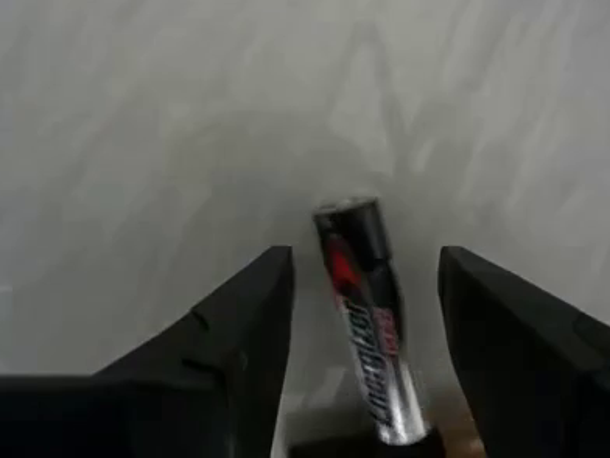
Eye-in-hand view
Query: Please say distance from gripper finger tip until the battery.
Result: 0.5 inches.
